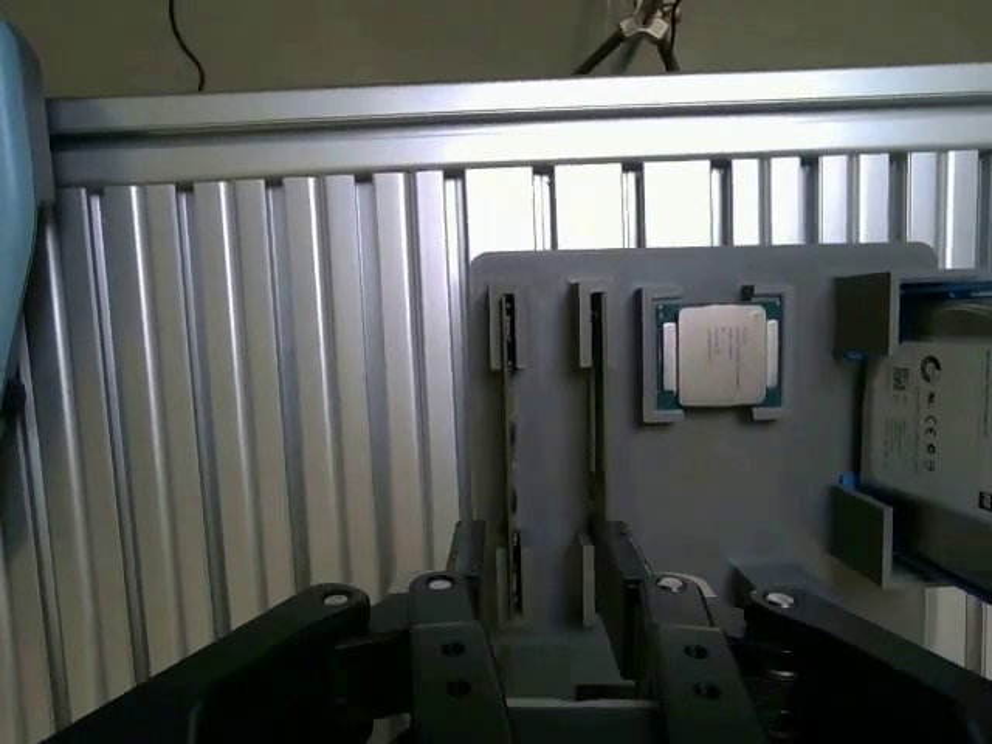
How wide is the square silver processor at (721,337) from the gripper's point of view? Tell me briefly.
The square silver processor at (721,337) has a width of 3.8 centimeters.

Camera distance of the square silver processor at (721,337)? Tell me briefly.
The square silver processor at (721,337) lies at roughly 25.6 centimeters from the camera.

